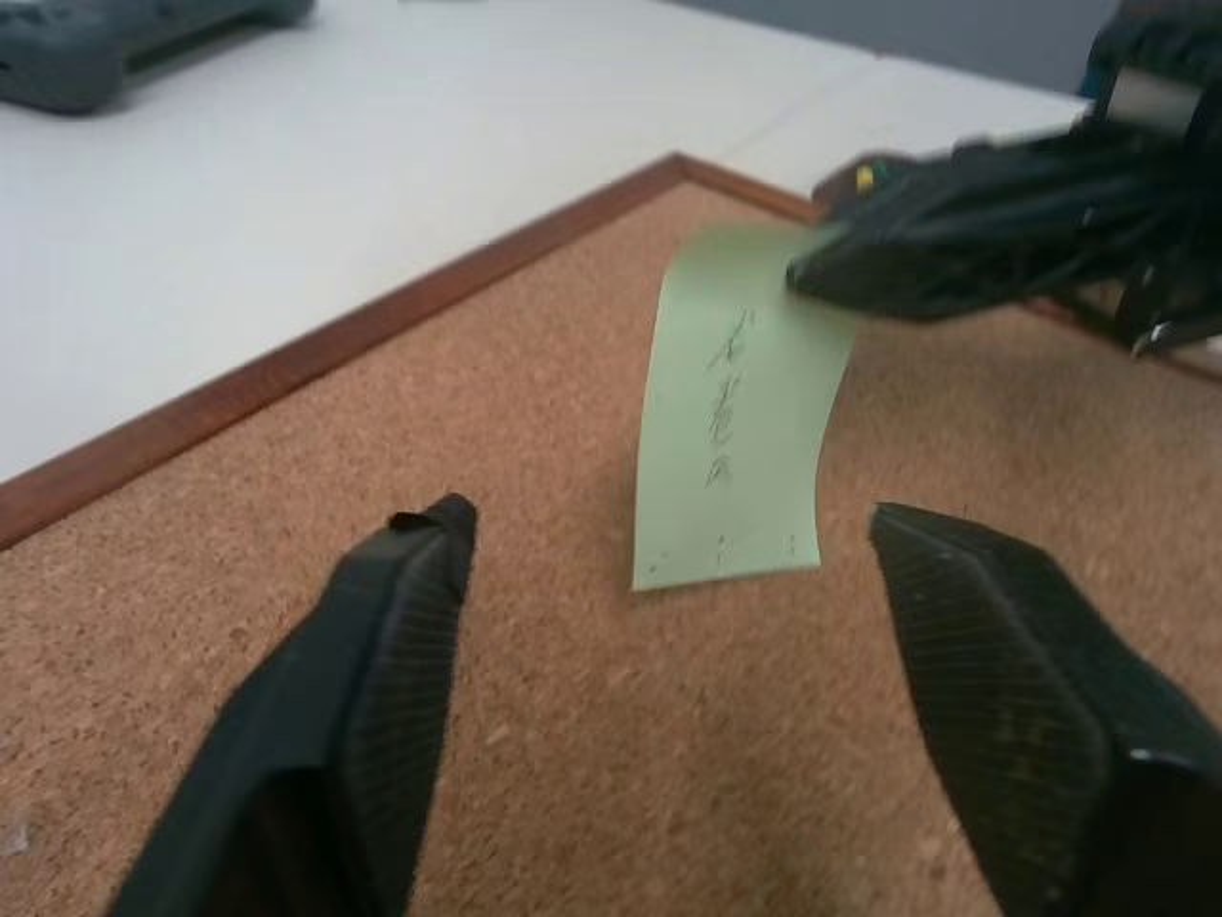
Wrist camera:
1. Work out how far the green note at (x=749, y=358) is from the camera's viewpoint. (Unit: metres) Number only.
0.149
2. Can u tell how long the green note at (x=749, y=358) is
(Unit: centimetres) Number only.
7.5
